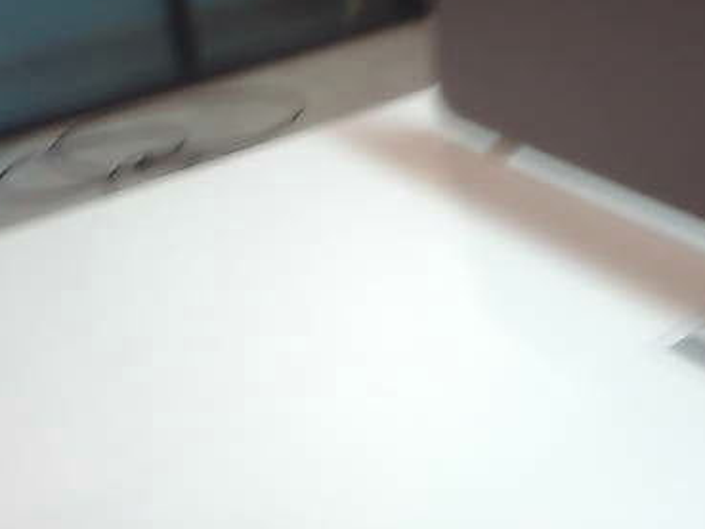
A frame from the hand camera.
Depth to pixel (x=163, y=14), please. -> About 297.6 cm.
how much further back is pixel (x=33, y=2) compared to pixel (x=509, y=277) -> About 196.6 cm.
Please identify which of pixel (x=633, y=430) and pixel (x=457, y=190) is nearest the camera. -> I'd say pixel (x=633, y=430).
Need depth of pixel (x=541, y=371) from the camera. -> Roughly 63.4 cm.
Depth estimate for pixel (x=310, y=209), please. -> About 85.7 cm.
